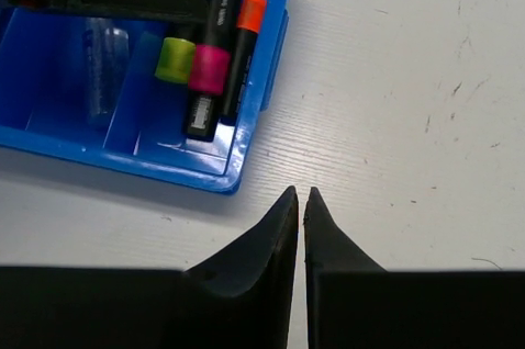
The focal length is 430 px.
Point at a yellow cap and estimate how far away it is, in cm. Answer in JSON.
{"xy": [177, 56], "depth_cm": 33.0}
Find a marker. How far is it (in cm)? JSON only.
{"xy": [255, 3], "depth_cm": 34.8}
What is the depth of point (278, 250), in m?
0.09
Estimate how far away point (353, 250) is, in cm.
9.2
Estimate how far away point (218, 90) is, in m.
0.33
